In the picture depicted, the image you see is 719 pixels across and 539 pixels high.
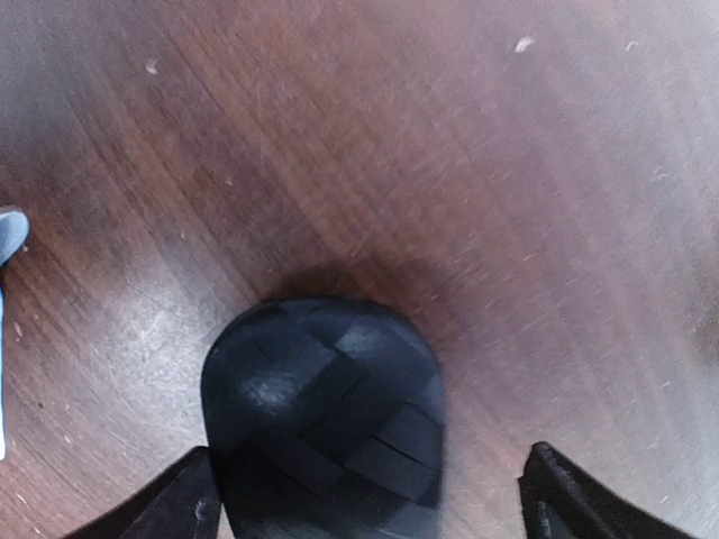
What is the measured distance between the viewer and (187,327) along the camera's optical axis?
0.336 feet

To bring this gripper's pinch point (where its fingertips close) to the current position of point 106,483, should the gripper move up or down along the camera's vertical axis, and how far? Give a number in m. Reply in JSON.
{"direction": "down", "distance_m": 0.029}

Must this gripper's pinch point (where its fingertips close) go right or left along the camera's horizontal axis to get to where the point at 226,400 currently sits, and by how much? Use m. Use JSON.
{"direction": "left", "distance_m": 0.035}

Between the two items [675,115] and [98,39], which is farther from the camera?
[675,115]

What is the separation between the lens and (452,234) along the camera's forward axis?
0.108 m

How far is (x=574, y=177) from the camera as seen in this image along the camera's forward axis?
0.111 m

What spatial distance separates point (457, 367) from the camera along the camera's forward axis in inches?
4.58

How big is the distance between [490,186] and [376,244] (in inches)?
1.50

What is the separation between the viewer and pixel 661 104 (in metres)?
0.111

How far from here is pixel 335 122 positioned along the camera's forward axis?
0.322 ft

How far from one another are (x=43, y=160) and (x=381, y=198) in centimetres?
10.8

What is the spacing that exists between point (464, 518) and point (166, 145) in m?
0.173

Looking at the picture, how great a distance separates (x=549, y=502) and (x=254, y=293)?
97 millimetres

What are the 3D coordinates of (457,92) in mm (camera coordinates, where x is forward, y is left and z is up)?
(101, -27, 51)

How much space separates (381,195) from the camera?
4.08 inches

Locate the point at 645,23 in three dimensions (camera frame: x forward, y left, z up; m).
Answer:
(0.105, -0.116, 0.101)

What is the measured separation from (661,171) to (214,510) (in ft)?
0.641

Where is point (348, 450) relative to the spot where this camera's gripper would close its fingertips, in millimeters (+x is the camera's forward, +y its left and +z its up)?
(-7, 6, 10)

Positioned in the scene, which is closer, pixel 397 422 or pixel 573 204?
pixel 397 422

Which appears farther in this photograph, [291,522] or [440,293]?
[440,293]

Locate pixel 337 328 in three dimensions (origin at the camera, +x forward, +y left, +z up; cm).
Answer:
(8.8, 0.6, -1.4)

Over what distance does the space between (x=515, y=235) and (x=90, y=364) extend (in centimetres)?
14.3

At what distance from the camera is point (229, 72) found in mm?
91

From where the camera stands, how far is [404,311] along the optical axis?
0.110 m

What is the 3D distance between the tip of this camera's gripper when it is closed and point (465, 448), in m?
0.048
